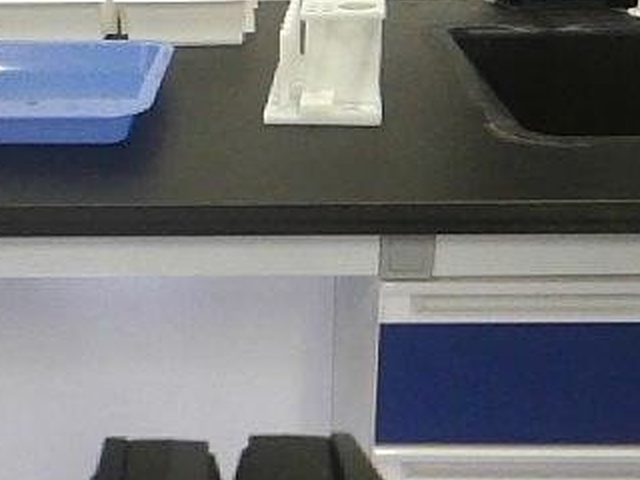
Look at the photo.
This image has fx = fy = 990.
Prompt: Pixel (377, 303) is how far from the camera?
Response: 74.4 cm.

Prompt: Find the depth of pixel (567, 121).
Response: 121.2 cm.

Prompt: What depth does the camera see pixel (131, 377) at?
Response: 114.7 cm.

Prompt: From the camera, how far is pixel (155, 141)?
Response: 79.5 cm.

Prompt: What's the range from the camera to pixel (391, 261)?
Response: 71.8 cm.

Prompt: How far back from the lens is pixel (23, 235)?
Response: 67.5 cm.

